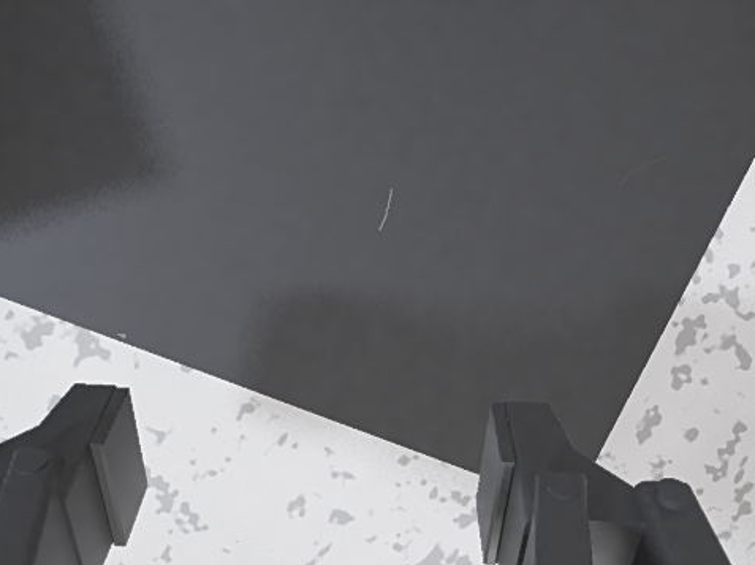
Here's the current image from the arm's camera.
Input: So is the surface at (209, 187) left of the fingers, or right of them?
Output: Left
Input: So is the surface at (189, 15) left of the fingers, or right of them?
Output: Left
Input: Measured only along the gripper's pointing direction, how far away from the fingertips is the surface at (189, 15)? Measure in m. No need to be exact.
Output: About 0.07 metres
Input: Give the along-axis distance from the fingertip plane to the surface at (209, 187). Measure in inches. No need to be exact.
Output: About 2 inches
